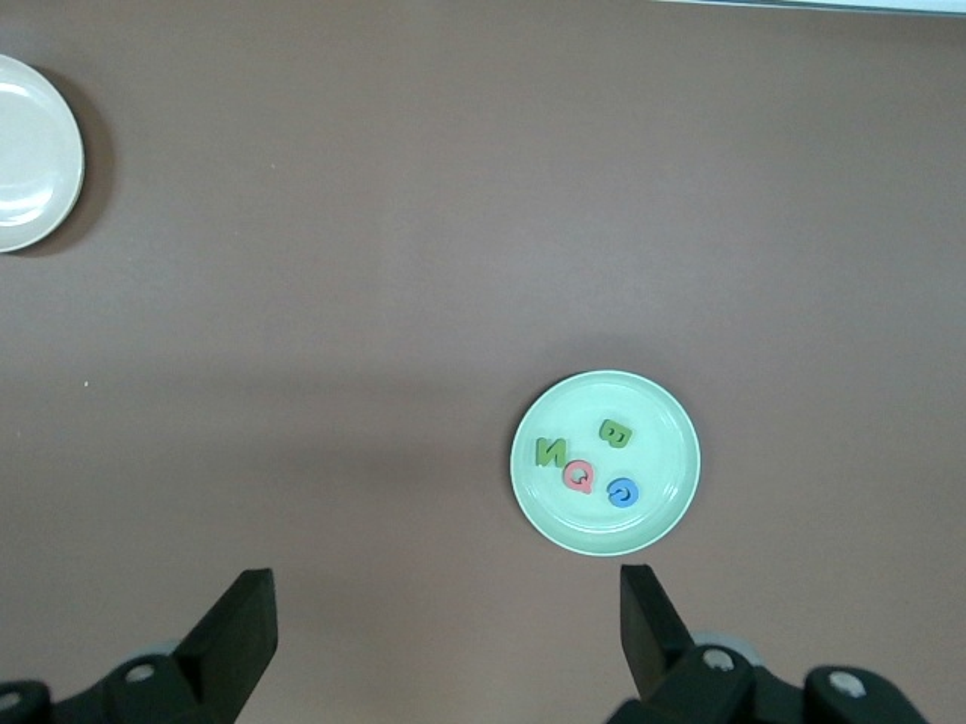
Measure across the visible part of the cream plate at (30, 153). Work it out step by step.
Actual size ≈ 16.0 cm
Edges: (43, 76), (43, 239)
Apparent size = 239 - 76 = 163 px
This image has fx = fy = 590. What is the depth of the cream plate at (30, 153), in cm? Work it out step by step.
Distance = focal length × actual size / apparent size = 590 × 16.0 / 163 = 57.9 cm
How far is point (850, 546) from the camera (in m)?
0.636
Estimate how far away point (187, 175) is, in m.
0.609
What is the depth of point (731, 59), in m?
0.594
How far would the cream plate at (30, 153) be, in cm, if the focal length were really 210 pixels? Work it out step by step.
Distance = focal length × actual size / apparent size = 210 × 16.0 / 163 = 20.6 cm
